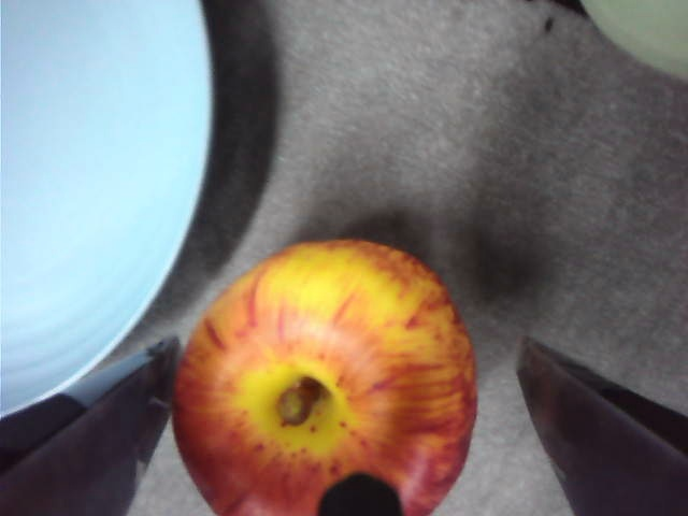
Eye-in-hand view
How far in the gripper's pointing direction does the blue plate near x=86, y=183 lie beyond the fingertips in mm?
Estimated 48 mm.
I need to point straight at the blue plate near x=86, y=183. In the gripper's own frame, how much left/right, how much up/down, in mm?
It's 90 mm to the left and 36 mm up in the gripper's frame.
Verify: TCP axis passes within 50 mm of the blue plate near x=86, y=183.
No.
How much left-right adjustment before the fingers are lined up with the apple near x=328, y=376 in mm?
About 5 mm to the left, I think.
